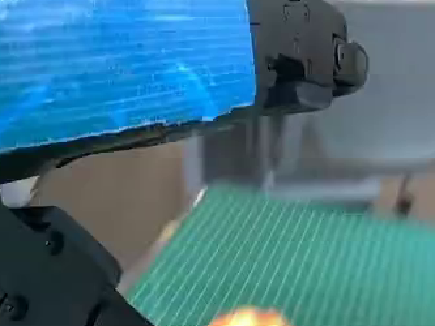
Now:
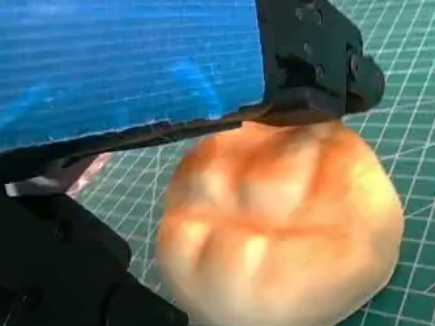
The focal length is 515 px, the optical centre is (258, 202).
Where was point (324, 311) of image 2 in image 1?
out of view
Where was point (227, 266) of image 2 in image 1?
out of view
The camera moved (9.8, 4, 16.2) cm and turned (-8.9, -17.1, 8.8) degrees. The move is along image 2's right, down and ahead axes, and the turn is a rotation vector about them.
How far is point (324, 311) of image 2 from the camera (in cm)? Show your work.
In image 1: out of view, so can't triangulate
Estimated depth: about 13.5 cm
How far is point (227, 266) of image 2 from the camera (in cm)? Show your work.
In image 1: out of view, so can't triangulate
Estimated depth: about 13.3 cm
